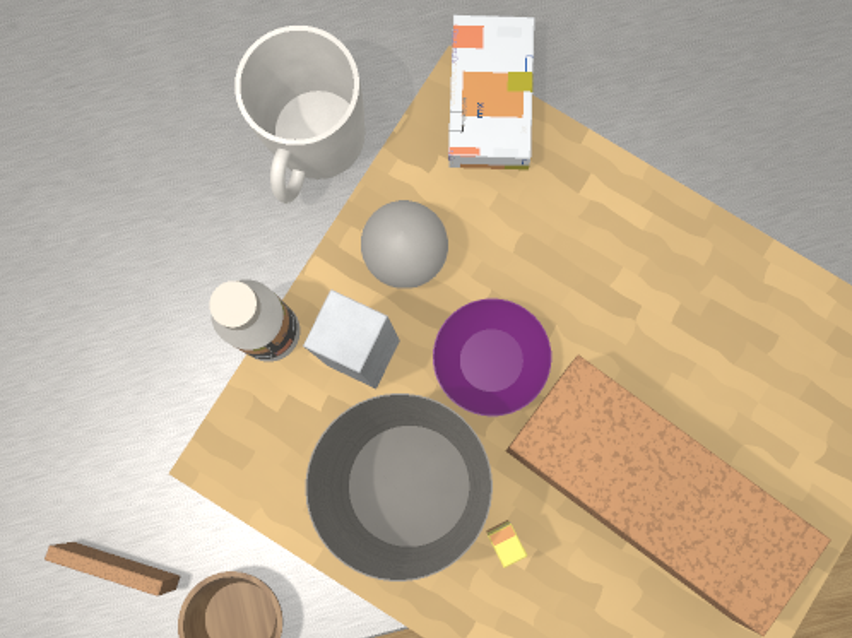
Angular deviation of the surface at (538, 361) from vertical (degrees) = 46
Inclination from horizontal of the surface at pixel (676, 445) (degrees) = 0
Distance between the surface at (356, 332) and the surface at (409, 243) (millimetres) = 87
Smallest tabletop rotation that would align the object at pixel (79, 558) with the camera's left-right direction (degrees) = 18
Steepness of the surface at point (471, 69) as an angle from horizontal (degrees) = 0
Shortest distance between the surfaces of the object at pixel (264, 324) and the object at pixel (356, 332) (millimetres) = 28
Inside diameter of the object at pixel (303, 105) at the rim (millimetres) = 77
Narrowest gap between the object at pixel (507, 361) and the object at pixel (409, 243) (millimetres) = 29
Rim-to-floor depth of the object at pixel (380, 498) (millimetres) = 97
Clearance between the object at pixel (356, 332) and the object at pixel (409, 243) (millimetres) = 30
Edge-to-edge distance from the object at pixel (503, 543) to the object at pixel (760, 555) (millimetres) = 39
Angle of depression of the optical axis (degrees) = 80
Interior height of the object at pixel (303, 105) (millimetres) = 85
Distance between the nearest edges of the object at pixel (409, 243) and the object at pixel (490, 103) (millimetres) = 44
